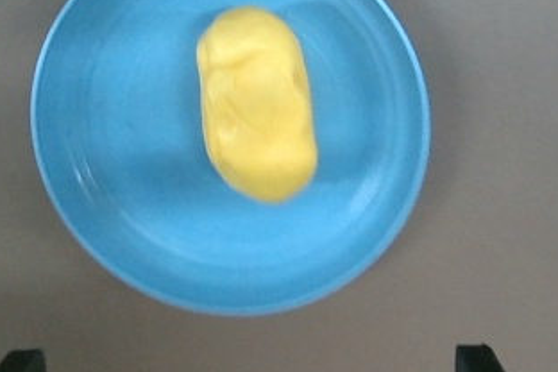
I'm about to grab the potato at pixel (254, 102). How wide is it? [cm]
Around 5.0 cm
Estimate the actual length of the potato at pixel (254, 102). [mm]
Around 90 mm
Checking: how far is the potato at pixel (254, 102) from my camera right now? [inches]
Around 12.0 in
